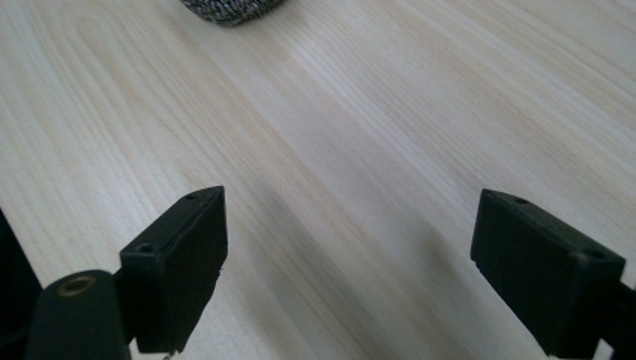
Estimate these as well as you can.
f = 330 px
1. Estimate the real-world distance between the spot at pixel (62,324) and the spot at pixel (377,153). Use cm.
10.7 cm
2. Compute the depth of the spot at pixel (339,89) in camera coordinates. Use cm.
13.9 cm
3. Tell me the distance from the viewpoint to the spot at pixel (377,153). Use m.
0.130 m
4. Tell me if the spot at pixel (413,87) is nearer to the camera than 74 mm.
Nope
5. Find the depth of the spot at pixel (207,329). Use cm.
11.7 cm
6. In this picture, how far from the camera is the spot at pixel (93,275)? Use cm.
6.2 cm
